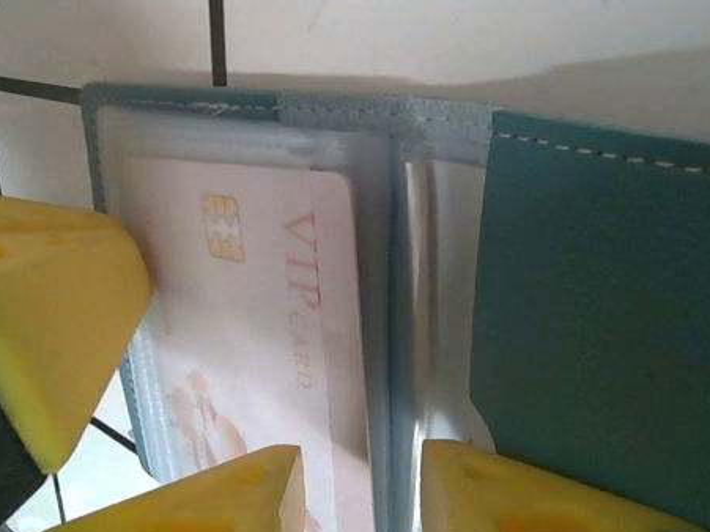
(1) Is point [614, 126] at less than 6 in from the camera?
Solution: Yep
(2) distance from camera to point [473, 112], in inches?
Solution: 3.4
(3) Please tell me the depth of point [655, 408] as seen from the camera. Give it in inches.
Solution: 2.8
